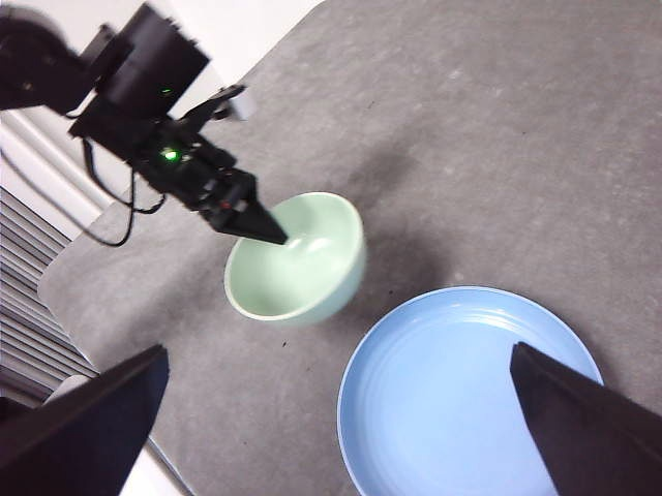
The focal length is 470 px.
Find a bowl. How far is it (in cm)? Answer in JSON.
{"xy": [301, 264], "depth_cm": 45.3}
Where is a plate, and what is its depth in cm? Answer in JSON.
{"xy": [465, 393], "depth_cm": 37.6}
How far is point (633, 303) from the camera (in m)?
0.37
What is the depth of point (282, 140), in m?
0.71
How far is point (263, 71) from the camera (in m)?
0.87
